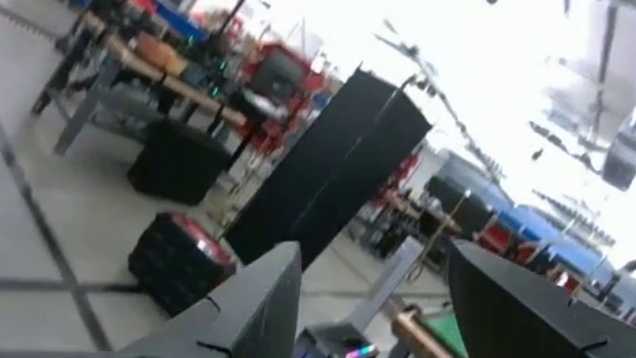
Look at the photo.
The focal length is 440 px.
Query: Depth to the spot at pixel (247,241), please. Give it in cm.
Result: 337.3 centimetres
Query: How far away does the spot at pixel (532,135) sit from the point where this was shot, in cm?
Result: 521.5 centimetres
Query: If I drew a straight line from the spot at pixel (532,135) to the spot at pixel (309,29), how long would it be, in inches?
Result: 118.0 inches
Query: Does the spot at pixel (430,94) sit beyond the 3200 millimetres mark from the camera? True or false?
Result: True
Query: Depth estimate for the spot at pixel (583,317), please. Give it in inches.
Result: 2.6 inches
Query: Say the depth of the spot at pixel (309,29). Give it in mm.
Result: 5379 millimetres
